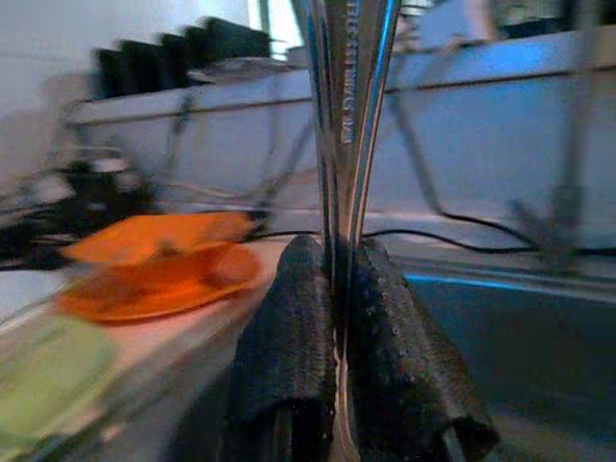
1. How far is the shiny silver utensil handle located at (346,115) from me, looking through this camera in metres? Tell me briefly.
0.077 m from the camera.
2. If I'm looking through this camera, how far away is the point at (354,264) in metres? Tell me briefly.
Somewhere near 0.084 m.
3. Ranking the point at (77,325) and the point at (130,446) by distance from the camera, which comes out farther? Tell me briefly.
It would be the point at (77,325).
4. If you stretched a string from the shiny silver utensil handle located at (346,115) straight to the point at (77,325), how long would it be in metres? Tell me briefly.
Approximately 0.334 m.
5. Say how far the point at (475,193) is from the point at (327,155). (in metres) Tell me briefly.
About 0.410 m, straight-line.
6. How far away does the point at (575,65) sit from the point where this was shot in metres? Tell me briefly.
Around 0.334 m.
7. Say which is more distant from the camera: the point at (327,155) or the point at (290,191). Tell me briefly.
I think the point at (290,191).
8. What distance separates the point at (475,193) from the camera in metres? Tell me briefly.
About 0.443 m.
